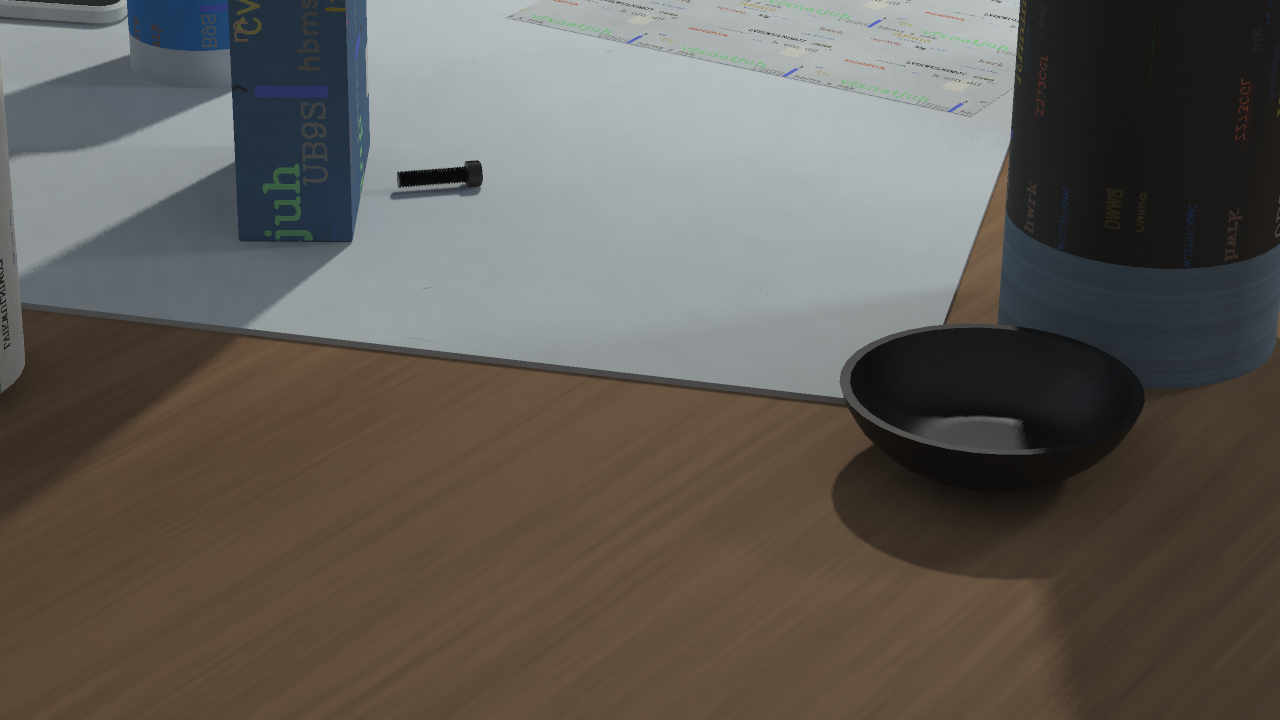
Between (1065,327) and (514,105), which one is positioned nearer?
(1065,327)

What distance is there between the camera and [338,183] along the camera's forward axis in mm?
995

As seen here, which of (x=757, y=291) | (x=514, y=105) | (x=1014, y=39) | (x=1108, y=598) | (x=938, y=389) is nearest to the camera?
(x=1108, y=598)

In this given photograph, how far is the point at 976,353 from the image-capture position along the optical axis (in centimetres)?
89.6

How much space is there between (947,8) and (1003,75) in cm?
8.3

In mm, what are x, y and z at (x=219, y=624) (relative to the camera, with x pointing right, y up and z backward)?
(-110, -69, -777)

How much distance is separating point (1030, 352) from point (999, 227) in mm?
144

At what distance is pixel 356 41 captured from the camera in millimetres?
1017

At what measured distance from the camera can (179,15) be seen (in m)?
1.13

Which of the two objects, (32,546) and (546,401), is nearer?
(32,546)

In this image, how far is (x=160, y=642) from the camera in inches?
30.26

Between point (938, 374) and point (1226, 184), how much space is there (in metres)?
0.10

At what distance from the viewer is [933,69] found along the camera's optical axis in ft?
3.84

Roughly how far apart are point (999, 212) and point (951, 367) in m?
0.16

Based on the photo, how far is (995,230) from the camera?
1.03 metres

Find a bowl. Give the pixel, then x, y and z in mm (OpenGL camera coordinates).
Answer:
(991, 404), at (105, -13, -890)

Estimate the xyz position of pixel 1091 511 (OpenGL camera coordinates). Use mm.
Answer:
(127, -43, -841)

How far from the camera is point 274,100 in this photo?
0.98 metres
